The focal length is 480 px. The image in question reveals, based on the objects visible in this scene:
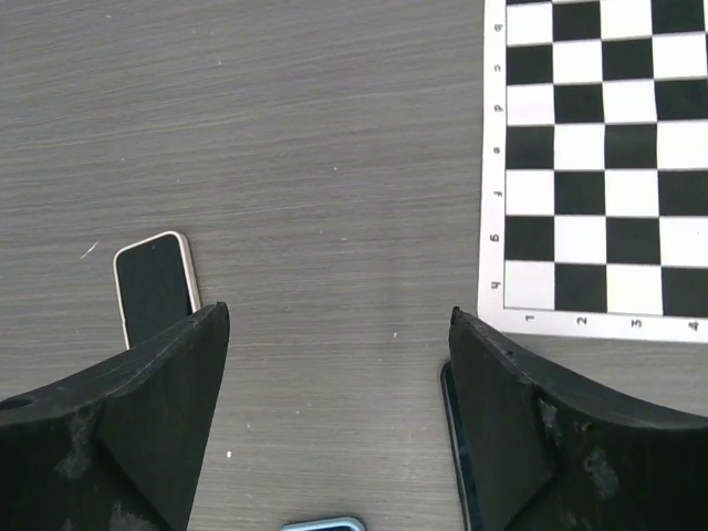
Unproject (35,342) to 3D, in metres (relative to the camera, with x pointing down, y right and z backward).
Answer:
(0.075, -0.312, -0.460)

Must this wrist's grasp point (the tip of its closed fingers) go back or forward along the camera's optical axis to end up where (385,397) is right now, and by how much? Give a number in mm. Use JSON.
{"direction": "forward", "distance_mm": 233}

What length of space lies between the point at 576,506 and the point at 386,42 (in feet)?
1.424

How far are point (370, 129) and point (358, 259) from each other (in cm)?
11.6

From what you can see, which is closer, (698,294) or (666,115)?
(698,294)

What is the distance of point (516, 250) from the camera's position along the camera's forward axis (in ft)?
1.244

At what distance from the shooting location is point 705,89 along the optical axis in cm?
37.0

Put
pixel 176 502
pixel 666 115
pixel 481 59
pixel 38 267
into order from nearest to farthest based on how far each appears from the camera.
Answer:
pixel 176 502
pixel 666 115
pixel 481 59
pixel 38 267

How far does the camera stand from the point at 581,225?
0.372m

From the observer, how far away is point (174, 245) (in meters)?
0.433

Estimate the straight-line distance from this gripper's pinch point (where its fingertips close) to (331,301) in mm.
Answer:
256

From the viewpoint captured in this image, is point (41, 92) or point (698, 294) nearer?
point (698, 294)

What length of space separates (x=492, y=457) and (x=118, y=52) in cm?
54.9

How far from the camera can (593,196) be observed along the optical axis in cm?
37.4

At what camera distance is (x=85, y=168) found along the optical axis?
481mm

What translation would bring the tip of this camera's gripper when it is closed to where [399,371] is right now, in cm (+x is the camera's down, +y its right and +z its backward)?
(6.7, 4.2, -23.4)

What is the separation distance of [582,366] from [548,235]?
0.103 m

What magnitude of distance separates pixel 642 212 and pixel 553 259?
7.4 cm

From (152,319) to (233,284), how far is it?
0.080 meters

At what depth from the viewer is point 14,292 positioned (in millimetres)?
474

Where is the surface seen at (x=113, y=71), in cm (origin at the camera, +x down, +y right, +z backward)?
(-20.4, -25.3, -49.4)

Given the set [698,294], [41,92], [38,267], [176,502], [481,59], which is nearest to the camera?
[176,502]

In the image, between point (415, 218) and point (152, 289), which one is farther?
point (152, 289)

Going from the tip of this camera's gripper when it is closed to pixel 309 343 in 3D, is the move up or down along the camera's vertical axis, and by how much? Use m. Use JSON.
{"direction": "down", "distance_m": 0.048}

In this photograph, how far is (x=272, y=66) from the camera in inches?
17.90

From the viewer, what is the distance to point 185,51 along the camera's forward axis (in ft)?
1.572

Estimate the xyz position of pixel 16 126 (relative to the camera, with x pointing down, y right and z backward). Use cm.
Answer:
(-15.1, -36.8, -51.0)
